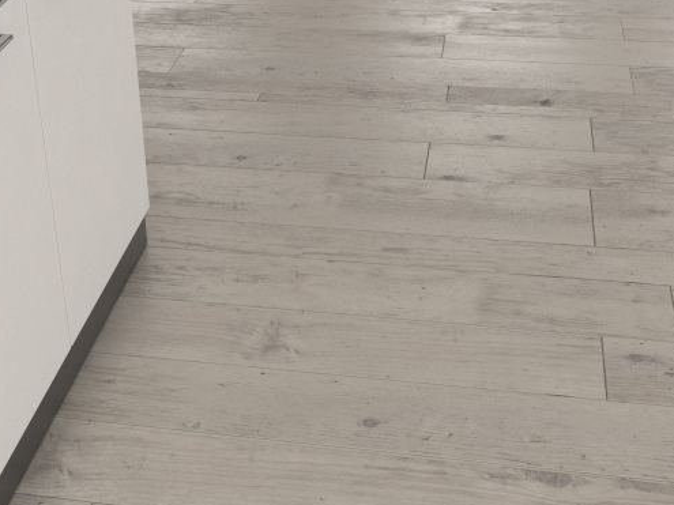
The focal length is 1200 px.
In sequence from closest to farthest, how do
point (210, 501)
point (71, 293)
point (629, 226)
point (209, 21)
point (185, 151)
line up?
1. point (210, 501)
2. point (71, 293)
3. point (629, 226)
4. point (185, 151)
5. point (209, 21)

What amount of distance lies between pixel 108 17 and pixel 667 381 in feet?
4.47

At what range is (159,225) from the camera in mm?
3025

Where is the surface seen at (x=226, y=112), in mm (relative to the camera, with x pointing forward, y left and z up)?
(3593, 332, 422)

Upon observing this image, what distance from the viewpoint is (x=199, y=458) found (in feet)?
7.52

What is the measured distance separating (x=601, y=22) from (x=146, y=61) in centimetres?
157

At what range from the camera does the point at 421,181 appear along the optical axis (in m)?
3.21

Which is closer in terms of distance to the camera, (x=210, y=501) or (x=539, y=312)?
(x=210, y=501)

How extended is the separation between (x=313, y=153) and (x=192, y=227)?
506mm

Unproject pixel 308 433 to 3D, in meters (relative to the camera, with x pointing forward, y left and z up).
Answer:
(2.35, 0.06, -0.35)

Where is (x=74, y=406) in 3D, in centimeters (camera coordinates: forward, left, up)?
(242, 53, -31)

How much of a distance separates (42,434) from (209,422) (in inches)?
12.7

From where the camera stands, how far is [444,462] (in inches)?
90.1

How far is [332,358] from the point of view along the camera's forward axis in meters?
2.56

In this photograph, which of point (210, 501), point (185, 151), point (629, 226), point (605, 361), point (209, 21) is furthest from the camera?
point (209, 21)

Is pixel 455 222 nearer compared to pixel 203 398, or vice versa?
pixel 203 398

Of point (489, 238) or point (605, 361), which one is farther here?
point (489, 238)

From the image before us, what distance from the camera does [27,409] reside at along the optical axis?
2.20 m

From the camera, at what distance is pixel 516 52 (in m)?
3.96

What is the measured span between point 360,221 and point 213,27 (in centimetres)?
144

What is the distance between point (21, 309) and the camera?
213cm

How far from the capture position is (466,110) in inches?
141

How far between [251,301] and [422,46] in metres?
1.58
